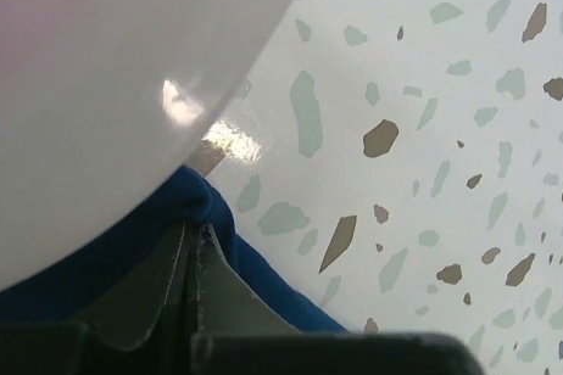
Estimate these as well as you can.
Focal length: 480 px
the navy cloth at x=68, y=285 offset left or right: 0.037 metres to the left
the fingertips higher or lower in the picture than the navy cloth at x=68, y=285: higher
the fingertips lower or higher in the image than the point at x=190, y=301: higher
